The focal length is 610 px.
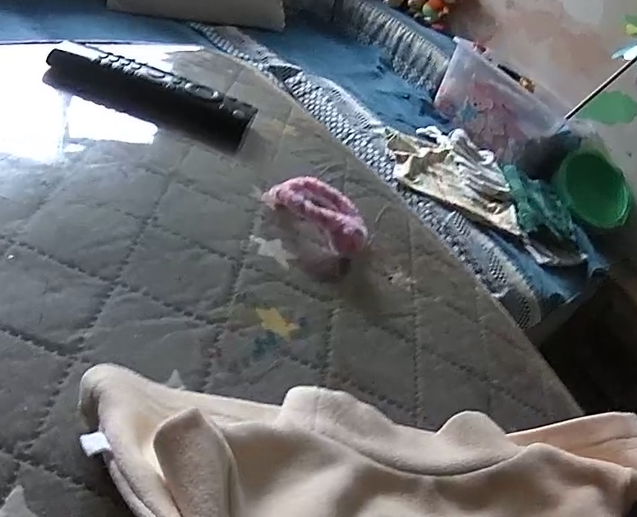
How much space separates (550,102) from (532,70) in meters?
0.186

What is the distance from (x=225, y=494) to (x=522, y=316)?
119.6cm

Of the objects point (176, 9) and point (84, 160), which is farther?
point (176, 9)

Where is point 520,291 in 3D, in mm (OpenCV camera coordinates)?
(429, 53, 1253)

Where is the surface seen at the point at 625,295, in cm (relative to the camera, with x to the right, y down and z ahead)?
(84.7, 5.3, 152.9)

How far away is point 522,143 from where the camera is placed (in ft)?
5.437

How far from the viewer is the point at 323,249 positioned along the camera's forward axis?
379mm

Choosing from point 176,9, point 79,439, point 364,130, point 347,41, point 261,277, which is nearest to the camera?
point 79,439

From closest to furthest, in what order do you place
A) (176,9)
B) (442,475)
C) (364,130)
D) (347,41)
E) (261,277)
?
(442,475) < (261,277) < (364,130) < (176,9) < (347,41)

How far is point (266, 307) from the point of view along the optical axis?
31.2 cm

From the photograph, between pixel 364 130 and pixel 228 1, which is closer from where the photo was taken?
pixel 364 130

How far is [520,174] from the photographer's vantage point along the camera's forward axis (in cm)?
155.2

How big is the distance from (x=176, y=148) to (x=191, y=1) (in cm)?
147.9

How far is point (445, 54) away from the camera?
1.873m

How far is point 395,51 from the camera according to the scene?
2.013 m

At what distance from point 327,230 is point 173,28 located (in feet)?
4.653

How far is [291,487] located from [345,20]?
7.142ft

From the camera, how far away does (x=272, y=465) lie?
0.669ft

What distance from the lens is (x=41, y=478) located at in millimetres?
187

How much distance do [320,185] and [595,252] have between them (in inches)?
52.20

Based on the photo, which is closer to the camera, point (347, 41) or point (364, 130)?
point (364, 130)

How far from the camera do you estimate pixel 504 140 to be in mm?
1688

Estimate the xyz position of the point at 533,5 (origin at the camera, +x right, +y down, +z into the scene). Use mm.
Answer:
(743, -876, 1845)
